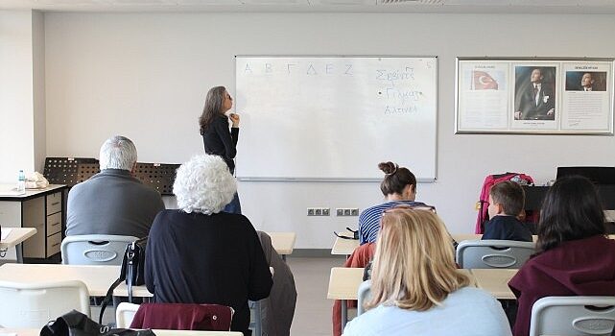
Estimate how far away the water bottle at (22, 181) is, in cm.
656.6
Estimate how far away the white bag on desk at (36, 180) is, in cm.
670.9
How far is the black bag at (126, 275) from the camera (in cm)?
304.9
